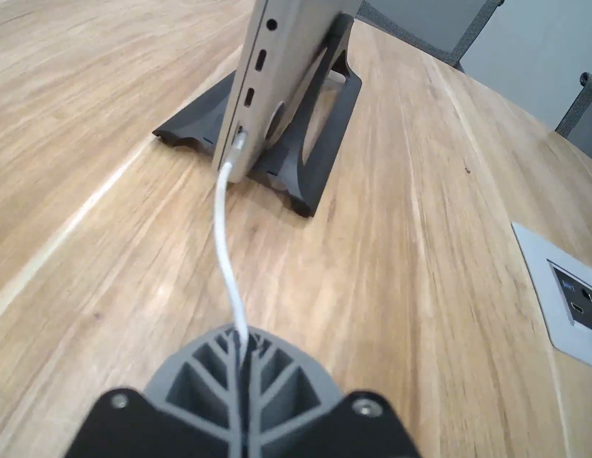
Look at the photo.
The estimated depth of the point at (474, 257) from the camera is 236 millimetres.
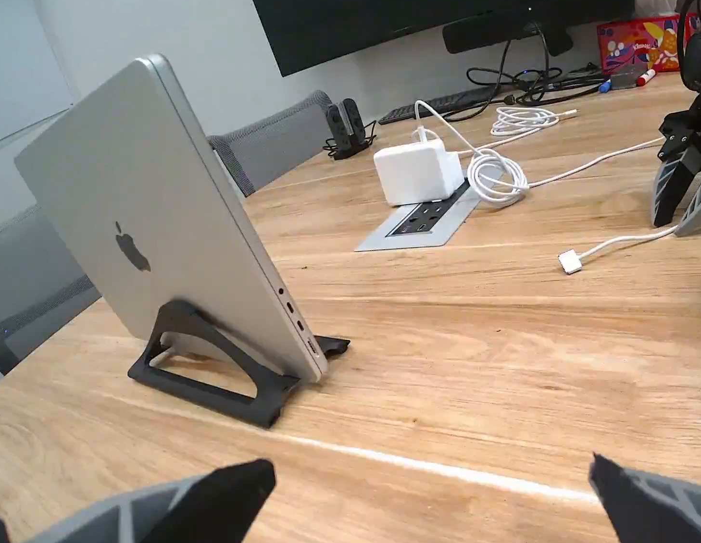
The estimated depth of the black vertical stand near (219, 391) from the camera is 370 millimetres.
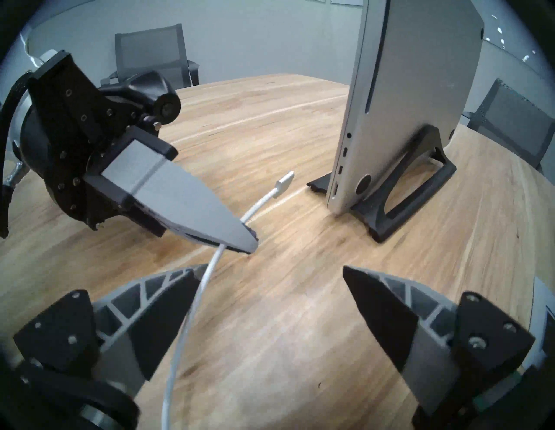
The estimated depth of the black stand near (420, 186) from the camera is 230 millimetres.
